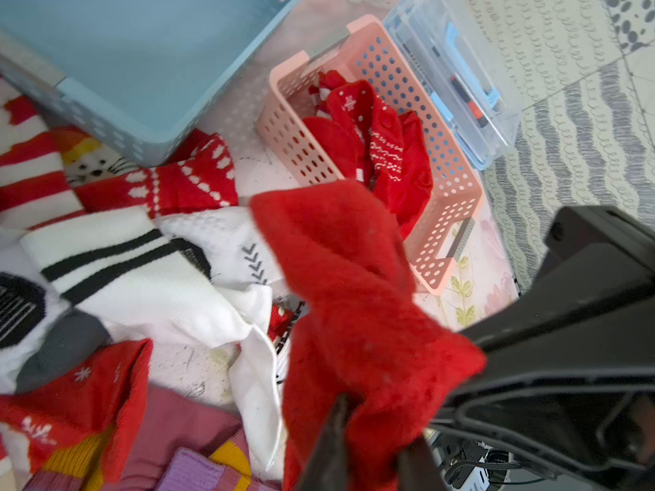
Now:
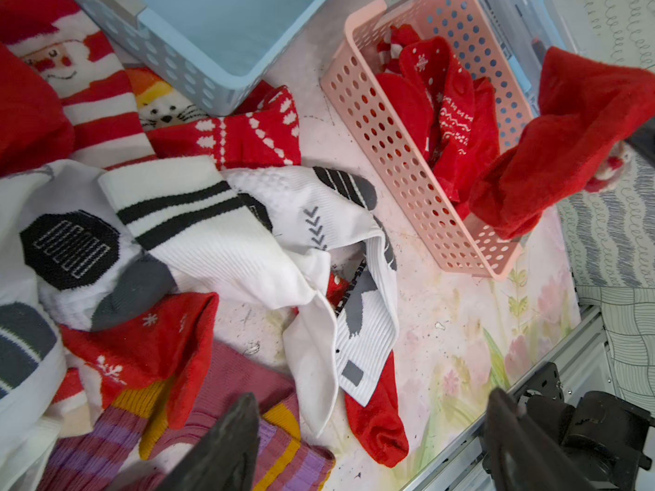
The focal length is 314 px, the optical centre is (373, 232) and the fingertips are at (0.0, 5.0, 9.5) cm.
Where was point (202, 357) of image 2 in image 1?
[134, 404]
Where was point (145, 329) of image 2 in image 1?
[77, 384]
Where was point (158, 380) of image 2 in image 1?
[92, 435]
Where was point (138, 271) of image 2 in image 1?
[66, 327]
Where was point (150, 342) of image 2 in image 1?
[83, 396]
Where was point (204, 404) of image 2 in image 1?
[145, 453]
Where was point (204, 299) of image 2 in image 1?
[138, 347]
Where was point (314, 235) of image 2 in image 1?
[254, 271]
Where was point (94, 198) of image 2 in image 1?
[16, 259]
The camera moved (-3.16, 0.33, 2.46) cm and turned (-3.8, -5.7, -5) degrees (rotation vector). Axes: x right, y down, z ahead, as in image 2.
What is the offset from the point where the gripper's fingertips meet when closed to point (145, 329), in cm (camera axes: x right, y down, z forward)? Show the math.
Match in image 1: (77, 384)
Lens distortion: small
Corrected for the turn = (77, 384) rotated by (3.8, 5.7, 5) degrees = (128, 326)
Shift in x = 128 - 145 = -17 px
Pixels from centre = 128 - 373 = -245 px
Depth = (focal length * move right - pixels from centre * move ahead) / shift = (314 * (-3.16) - (-245) * 2.46) / (-17) = (-992.24 - (-602.7)) / (-17) = -389.54 / (-17) = 22.9 cm
Right of the camera: about -16.7 cm
Down from the camera: about 6.7 cm
Offset = (right, down, depth) - fingertips = (-16.7, 6.7, 22.9) - (0.0, 5.0, 9.5) = (-16.7, 1.7, 13.4) cm
Between the fingers? no
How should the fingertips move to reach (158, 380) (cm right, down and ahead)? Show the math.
Match in image 1: (92, 435)
Lens distortion: small
Corrected for the turn = (92, 435) rotated by (3.8, 5.7, 5) degrees = (139, 372)
Shift in x = 139 - 158 = -19 px
Pixels from centre = 139 - 373 = -234 px
Depth = (focal length * move right - pixels from centre * move ahead) / shift = (314 * (-3.16) - (-234) * 2.46) / (-19) = (-992.24 - (-575.64)) / (-19) = -416.6 / (-19) = 21.9 cm
Right of the camera: about -15.0 cm
Down from the camera: about 9.8 cm
Offset = (right, down, depth) - fingertips = (-15.0, 9.8, 21.9) - (0.0, 5.0, 9.5) = (-15.0, 4.8, 12.4) cm
Between the fingers? no
